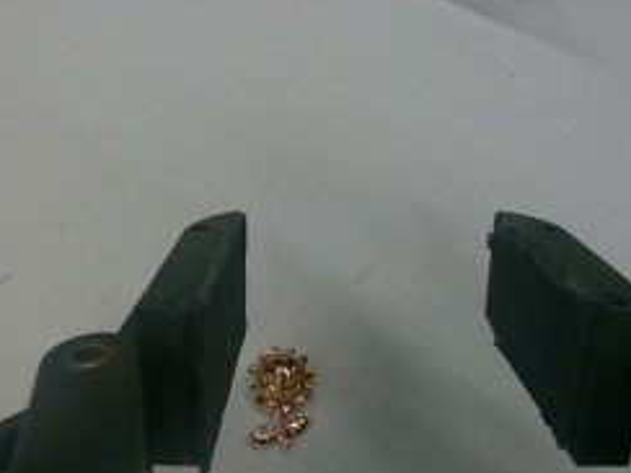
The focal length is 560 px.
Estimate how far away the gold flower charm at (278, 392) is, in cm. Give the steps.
Real size: about 2.0 cm
Edge pixels: (272, 442), (284, 349)
Size in the image = sqrt((284 - 272)^2 + (442 - 349)^2) = 94 px
Depth = focal length * real size / size in the image = 560 * 2.0 / 94 = 11.9 cm
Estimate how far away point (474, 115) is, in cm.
16.4
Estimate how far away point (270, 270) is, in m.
0.142
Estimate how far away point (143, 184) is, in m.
0.154
